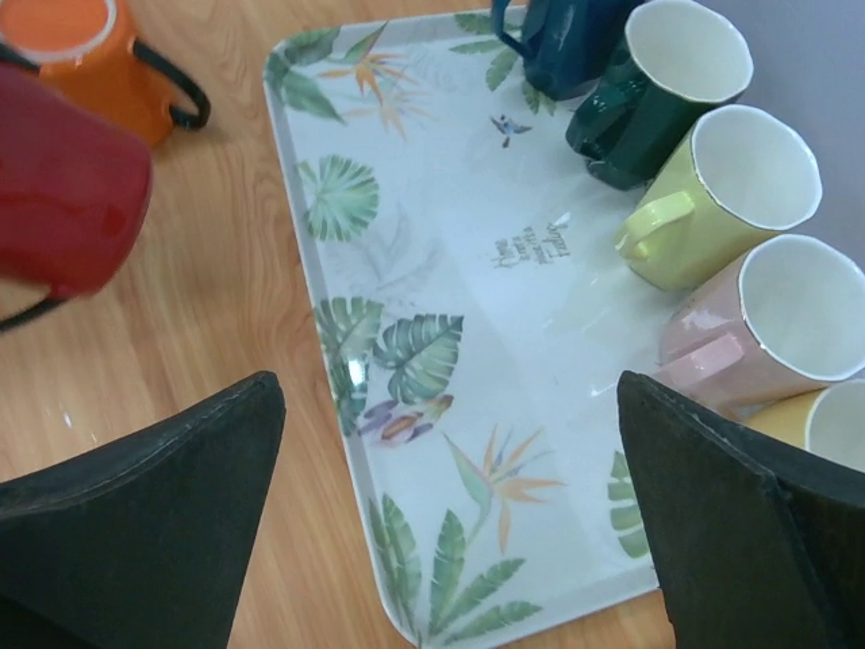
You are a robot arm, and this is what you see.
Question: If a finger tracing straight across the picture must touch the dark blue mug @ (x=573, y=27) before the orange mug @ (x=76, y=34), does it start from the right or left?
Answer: Right

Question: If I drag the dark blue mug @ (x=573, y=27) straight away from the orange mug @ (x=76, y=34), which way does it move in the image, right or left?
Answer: Right

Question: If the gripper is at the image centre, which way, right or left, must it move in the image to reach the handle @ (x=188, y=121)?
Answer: Left

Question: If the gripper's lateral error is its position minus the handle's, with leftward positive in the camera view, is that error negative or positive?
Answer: Negative

